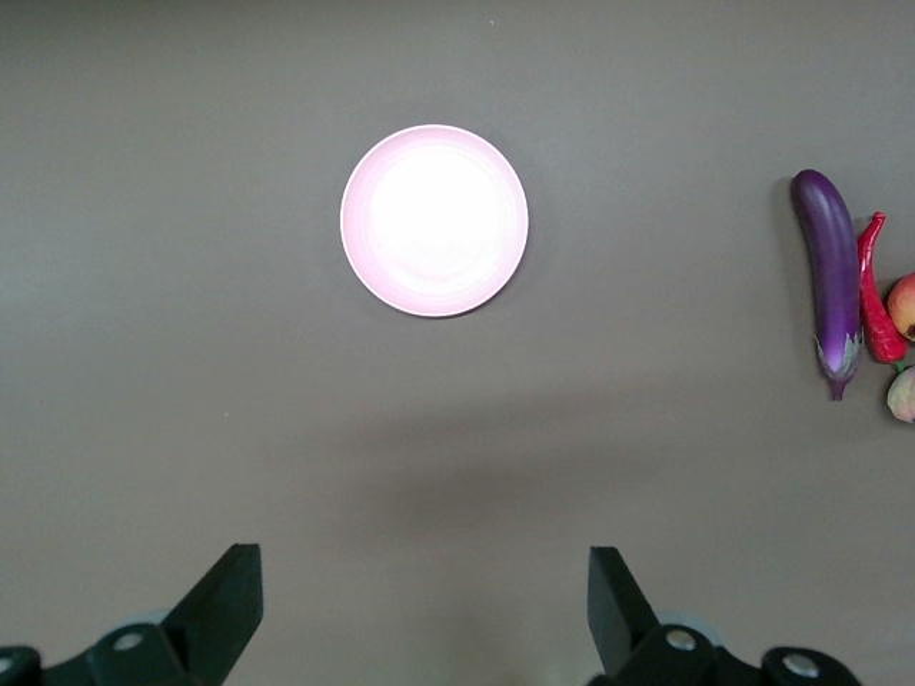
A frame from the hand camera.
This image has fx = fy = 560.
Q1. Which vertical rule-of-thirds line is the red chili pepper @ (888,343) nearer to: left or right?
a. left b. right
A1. b

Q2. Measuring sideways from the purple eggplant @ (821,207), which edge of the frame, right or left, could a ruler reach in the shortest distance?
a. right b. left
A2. a

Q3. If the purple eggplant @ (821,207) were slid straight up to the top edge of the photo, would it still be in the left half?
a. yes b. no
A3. b

